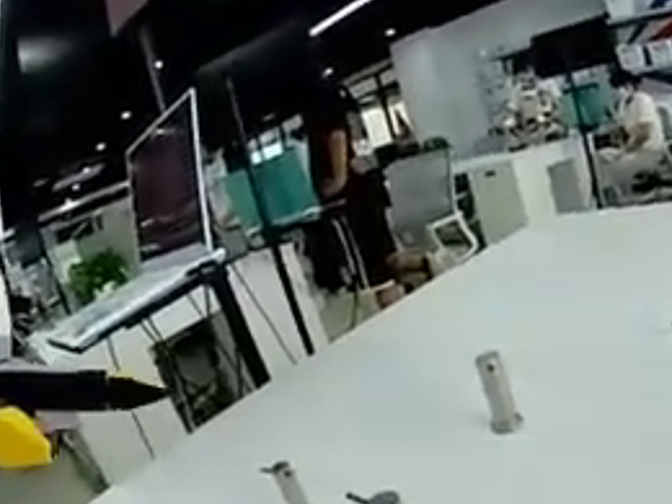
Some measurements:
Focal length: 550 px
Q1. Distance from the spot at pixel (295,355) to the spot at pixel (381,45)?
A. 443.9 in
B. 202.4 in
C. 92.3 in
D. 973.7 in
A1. B.

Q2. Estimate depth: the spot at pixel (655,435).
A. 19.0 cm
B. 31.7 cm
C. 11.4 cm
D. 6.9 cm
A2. B.

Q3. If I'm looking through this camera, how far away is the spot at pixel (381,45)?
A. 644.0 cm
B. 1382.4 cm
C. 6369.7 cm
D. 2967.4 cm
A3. A.

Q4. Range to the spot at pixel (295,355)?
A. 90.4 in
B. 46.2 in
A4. A.

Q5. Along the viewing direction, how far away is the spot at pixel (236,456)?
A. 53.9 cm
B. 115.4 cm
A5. A.

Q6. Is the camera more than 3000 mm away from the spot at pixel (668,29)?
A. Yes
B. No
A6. A.

